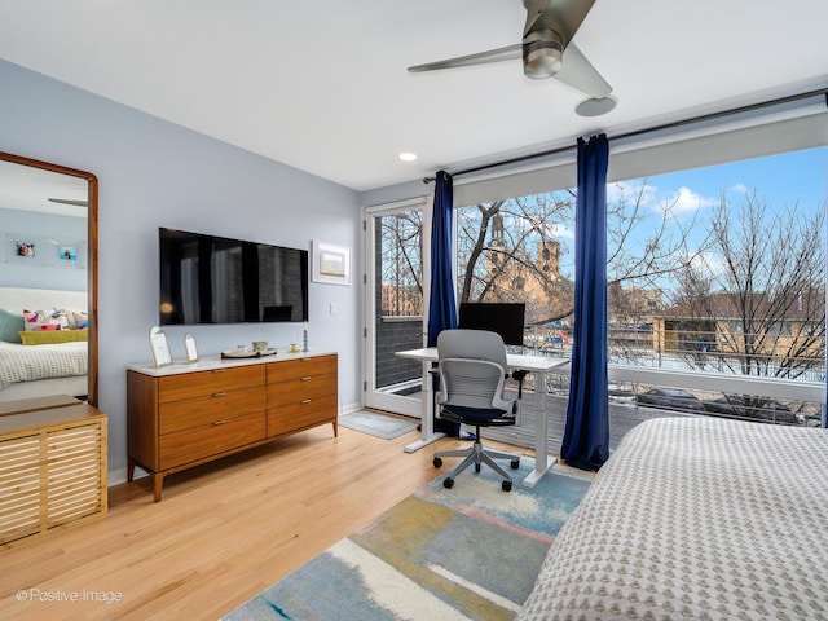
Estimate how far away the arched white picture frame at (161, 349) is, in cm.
257.2
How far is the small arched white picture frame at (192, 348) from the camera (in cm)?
274.4
